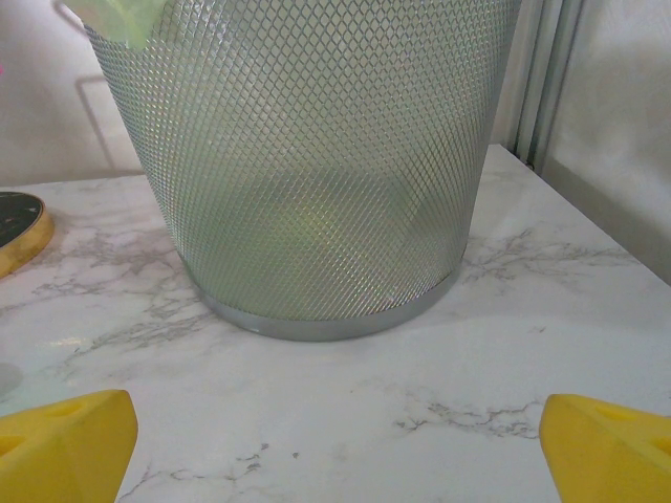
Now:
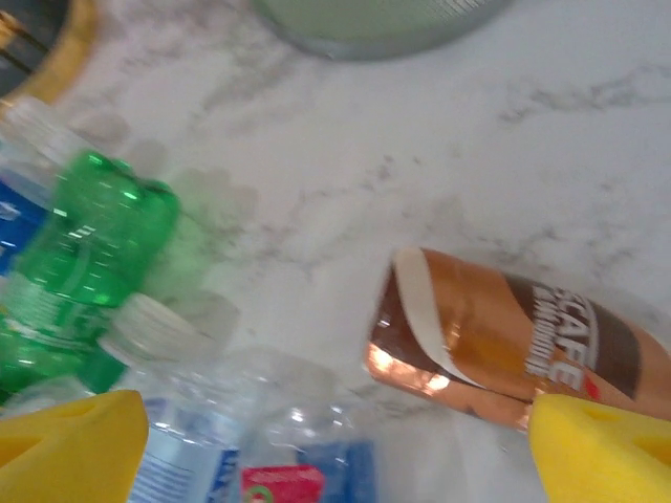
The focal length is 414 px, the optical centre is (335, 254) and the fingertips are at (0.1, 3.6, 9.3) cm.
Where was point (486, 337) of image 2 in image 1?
out of view
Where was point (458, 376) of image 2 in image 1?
out of view
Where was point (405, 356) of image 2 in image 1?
out of view
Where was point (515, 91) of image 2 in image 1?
[413, 398]
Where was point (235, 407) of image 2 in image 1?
out of view
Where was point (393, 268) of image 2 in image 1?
out of view
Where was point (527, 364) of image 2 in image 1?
out of view
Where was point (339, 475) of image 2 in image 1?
out of view
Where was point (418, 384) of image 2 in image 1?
out of view
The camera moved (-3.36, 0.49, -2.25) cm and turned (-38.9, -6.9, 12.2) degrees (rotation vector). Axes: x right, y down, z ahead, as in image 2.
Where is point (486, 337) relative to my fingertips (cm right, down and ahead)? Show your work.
In image 1: out of view, so can't triangulate
Depth by eye ~ 14.1 cm
Right of the camera = (x - centre x) * depth / focal length = (486 - 335) * 14.1 / 414 = 5.1 cm
Down from the camera = (y - centre y) * depth / focal length = (337 - 254) * 14.1 / 414 = 2.8 cm
Offset = (right, down, depth) - fingertips = (5.1, 2.8, 14.1) - (0.1, 3.6, 9.3) = (5.0, -0.8, 4.8) cm
Would closing now pinch that exact spot? no
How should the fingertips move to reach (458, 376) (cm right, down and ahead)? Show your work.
In image 1: out of view, so can't triangulate
Depth by eye ~ 14.5 cm
Right of the camera = (x - centre x) * depth / focal length = (458 - 335) * 14.5 / 414 = 4.3 cm
Down from the camera = (y - centre y) * depth / focal length = (376 - 254) * 14.5 / 414 = 4.3 cm
Offset = (right, down, depth) - fingertips = (4.3, 4.3, 14.5) - (0.1, 3.6, 9.3) = (4.2, 0.7, 5.2) cm
Would closing now pinch that exact spot? no
